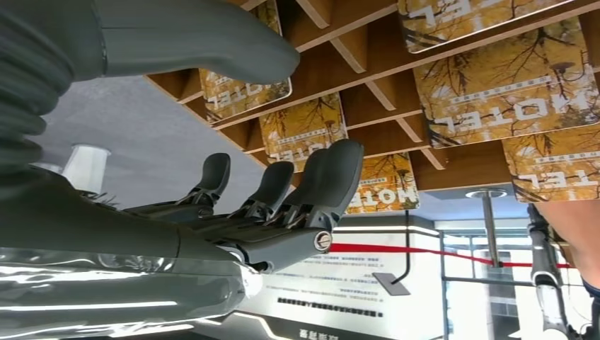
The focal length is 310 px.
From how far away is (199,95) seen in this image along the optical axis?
158mm
